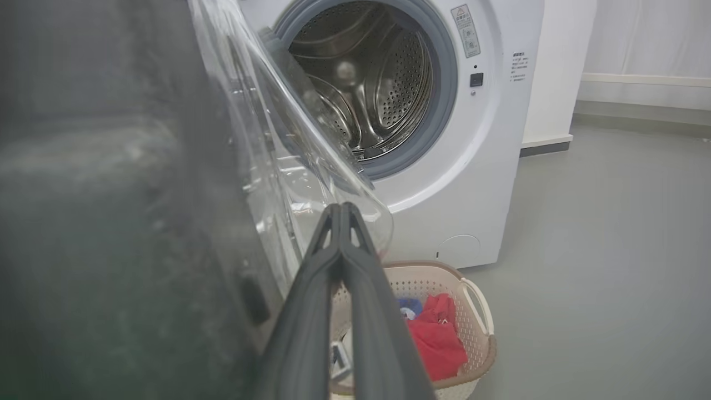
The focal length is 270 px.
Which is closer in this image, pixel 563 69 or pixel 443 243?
pixel 443 243

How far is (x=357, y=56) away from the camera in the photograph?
0.78 meters

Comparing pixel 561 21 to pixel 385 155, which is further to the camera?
pixel 561 21

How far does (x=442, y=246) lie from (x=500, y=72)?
385mm

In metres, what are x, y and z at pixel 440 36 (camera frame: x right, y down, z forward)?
(0.144, -0.257, 0.438)

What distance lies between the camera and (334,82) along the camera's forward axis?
81.0 centimetres

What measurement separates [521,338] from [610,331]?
7.29 inches

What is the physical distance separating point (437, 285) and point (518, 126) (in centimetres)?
35.3

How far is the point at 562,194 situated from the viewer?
944 mm

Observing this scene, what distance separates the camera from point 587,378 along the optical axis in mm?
468

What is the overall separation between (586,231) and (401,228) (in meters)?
0.61

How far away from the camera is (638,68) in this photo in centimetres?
132.4

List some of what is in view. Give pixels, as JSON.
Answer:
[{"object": "bulging glass bowl", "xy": [311, 166]}]

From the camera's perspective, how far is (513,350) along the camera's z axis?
53.3cm

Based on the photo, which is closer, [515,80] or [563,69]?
[515,80]

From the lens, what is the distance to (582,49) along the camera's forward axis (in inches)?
39.54

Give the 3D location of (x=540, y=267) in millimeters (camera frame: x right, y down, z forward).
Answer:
(489, 195, 695)

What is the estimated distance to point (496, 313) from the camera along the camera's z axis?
1.982 ft
